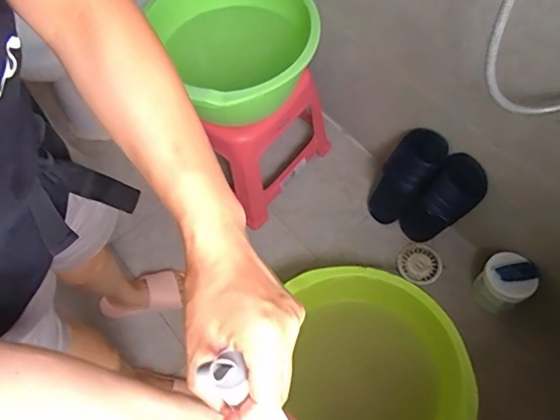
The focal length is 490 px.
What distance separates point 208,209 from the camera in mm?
325

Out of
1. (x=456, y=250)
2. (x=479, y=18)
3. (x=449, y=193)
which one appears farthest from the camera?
(x=456, y=250)

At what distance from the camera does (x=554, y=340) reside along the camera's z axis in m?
1.072

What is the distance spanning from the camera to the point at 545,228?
0.995m

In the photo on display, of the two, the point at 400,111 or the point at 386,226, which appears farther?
the point at 386,226

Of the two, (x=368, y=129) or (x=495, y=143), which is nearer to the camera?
(x=495, y=143)

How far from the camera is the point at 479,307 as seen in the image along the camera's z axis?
1201mm

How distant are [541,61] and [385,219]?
619mm

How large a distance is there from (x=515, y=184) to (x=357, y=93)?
1.489ft

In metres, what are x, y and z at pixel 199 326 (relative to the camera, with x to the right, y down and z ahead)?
(-0.050, 0.074, 0.305)

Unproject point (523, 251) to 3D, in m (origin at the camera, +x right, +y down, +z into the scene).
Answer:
(0.550, 0.095, 1.098)

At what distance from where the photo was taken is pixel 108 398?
1.166 ft

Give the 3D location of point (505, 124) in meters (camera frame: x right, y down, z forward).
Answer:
(0.436, -0.164, 0.937)

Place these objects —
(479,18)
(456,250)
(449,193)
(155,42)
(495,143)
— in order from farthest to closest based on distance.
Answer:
(456,250), (449,193), (495,143), (479,18), (155,42)

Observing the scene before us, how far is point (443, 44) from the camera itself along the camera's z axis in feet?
3.112

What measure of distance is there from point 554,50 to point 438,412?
697 millimetres

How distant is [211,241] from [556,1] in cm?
65.2

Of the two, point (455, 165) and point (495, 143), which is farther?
point (455, 165)

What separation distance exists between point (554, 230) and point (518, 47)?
0.393m

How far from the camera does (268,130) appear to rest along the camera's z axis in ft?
3.767

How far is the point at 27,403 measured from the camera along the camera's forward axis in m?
0.323

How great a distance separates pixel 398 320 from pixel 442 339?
9.9 cm

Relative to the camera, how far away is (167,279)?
4.022 feet
